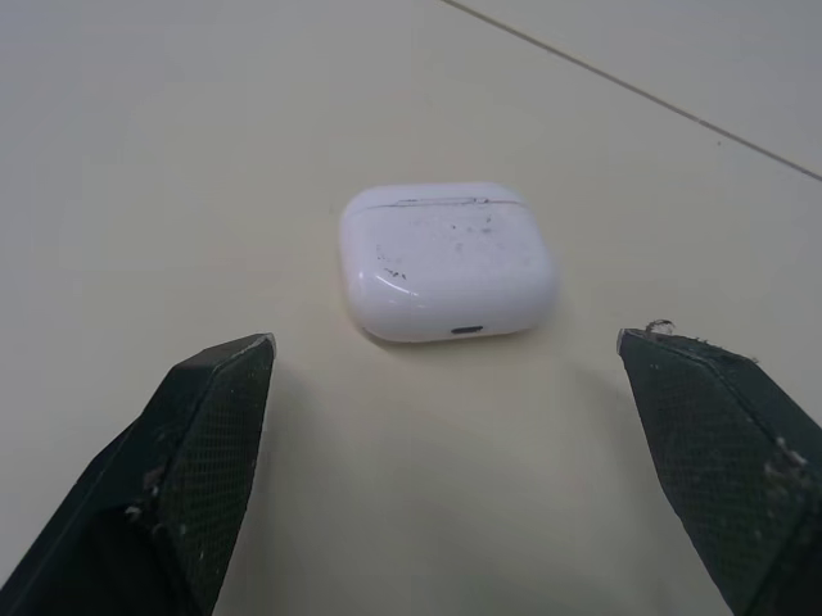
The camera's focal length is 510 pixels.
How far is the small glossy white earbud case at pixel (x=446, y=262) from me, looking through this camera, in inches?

I'd estimate 4.3 inches.

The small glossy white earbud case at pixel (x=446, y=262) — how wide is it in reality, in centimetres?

4.6 centimetres or so.

